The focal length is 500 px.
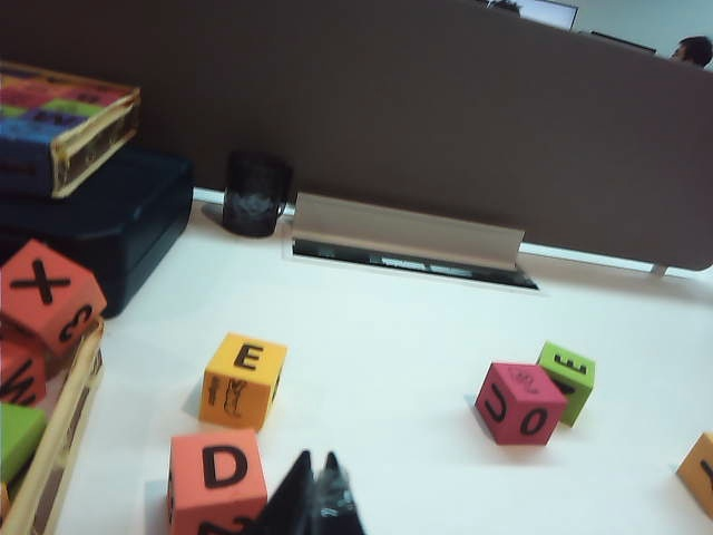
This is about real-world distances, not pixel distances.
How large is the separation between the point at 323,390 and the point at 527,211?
1.725 feet

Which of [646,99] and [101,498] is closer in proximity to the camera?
[101,498]

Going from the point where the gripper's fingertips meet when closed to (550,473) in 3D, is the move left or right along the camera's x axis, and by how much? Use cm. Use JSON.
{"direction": "right", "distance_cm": 16.5}

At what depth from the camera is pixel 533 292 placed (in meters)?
0.748

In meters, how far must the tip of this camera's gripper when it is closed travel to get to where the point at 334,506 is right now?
0.015

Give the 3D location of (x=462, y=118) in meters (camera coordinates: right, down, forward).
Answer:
(0.140, -0.218, 0.735)

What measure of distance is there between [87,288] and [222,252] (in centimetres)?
27.9

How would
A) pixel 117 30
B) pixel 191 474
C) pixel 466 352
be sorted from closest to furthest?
pixel 191 474
pixel 466 352
pixel 117 30

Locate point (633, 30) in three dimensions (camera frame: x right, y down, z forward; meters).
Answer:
(2.097, -1.871, 3.983)

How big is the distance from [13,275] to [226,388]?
162mm

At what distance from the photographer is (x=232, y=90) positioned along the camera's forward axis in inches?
26.53

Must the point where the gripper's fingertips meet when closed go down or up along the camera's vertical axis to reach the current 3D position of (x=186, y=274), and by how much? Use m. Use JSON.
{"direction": "up", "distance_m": 0.031}

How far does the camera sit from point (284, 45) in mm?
652

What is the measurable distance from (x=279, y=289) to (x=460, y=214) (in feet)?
1.179

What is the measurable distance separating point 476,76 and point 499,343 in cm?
37.2

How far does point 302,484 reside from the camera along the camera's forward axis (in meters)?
0.086

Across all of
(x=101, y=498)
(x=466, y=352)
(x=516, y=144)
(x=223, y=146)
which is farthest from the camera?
(x=516, y=144)

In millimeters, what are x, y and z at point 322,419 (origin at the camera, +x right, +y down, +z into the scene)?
(-36, 126, 422)

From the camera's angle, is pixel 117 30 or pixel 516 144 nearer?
pixel 117 30

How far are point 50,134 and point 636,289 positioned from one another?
0.857 meters

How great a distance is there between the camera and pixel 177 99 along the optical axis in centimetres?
67.1

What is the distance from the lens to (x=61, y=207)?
17.66 inches

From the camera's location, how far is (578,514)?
396 mm

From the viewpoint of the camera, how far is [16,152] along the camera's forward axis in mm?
434

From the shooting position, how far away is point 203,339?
478 mm

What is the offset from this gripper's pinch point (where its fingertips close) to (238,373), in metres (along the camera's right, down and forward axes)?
(-0.084, 0.039, 0.278)

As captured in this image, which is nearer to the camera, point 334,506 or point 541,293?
point 334,506
